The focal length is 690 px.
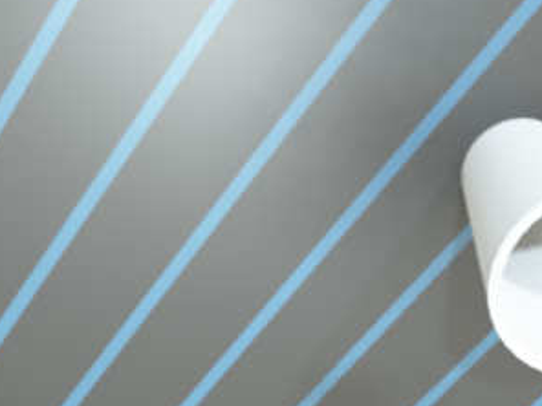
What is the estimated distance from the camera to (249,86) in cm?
28.9

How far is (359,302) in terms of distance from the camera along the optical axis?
323 millimetres

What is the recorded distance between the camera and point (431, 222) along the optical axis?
305 mm

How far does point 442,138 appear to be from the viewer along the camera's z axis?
29.1 centimetres

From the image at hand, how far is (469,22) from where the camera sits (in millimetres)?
273

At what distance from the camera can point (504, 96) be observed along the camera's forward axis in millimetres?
282

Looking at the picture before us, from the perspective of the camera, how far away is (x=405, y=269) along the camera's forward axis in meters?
0.315

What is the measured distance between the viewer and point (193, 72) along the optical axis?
28.9 centimetres

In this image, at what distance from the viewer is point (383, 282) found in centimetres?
31.8
